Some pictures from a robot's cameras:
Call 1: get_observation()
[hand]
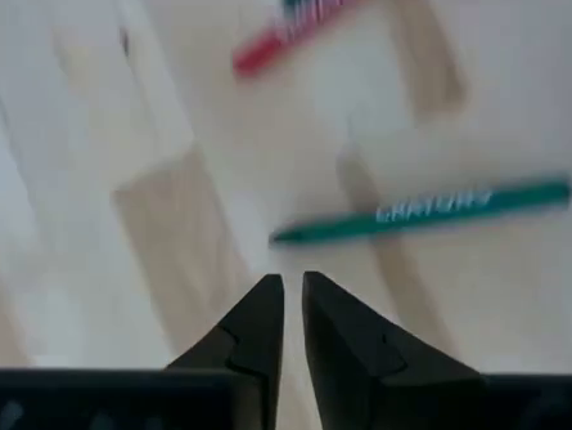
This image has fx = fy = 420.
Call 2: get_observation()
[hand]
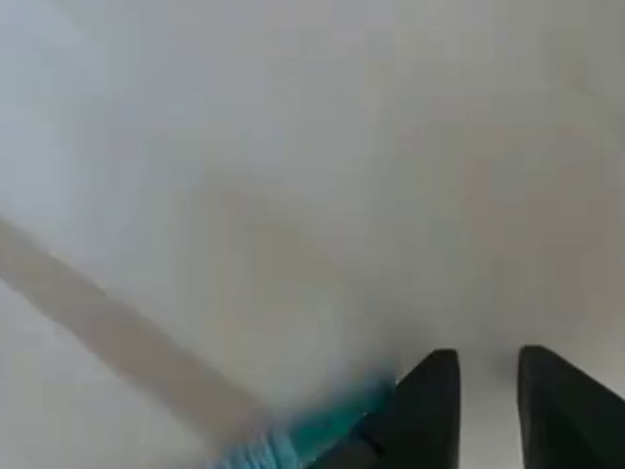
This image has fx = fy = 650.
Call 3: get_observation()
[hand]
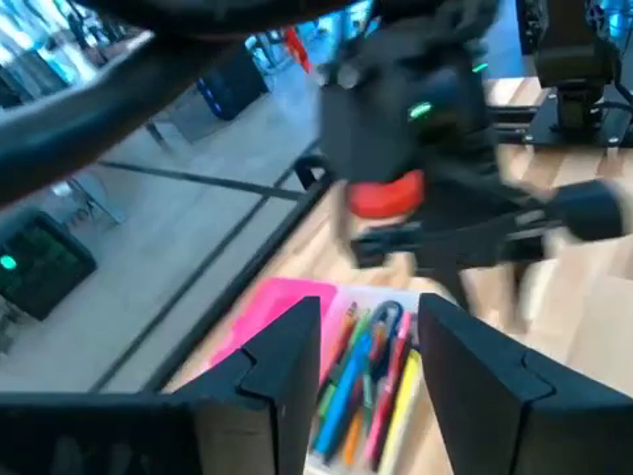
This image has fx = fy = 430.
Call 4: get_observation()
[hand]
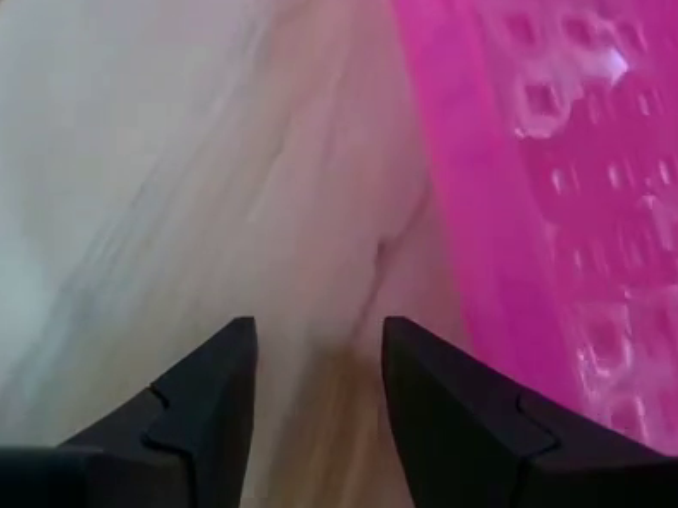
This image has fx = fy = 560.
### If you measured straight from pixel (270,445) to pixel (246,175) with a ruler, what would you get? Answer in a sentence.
Taking depth into account, pixel (270,445) and pixel (246,175) are 51 mm apart.

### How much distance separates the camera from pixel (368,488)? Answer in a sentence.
Measured from the camera, pixel (368,488) is 105 mm away.

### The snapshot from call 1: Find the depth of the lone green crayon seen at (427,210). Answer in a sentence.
The camera's distance to the lone green crayon seen at (427,210) comes out to 129 mm.

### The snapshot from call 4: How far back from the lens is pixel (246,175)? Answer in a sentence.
The range from the camera to pixel (246,175) is 107 mm.

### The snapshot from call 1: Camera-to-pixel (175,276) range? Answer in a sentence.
As far as I can tell, pixel (175,276) is 163 mm from the camera.

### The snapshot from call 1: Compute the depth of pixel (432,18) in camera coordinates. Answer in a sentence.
In camera coordinates, pixel (432,18) has a depth of 124 mm.

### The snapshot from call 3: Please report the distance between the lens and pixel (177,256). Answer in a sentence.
Pixel (177,256) sits 2507 mm from the camera.

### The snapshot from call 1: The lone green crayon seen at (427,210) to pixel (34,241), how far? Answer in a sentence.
Between the lone green crayon seen at (427,210) and pixel (34,241), the distance is 170 mm.

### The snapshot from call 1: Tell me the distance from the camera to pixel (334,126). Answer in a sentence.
Pixel (334,126) appears at a camera distance of 136 mm.

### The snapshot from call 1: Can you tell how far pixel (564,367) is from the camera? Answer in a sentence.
The image puts pixel (564,367) at a depth of 125 mm.

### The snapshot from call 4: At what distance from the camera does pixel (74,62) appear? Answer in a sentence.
In camera coordinates, pixel (74,62) has a depth of 99 mm.

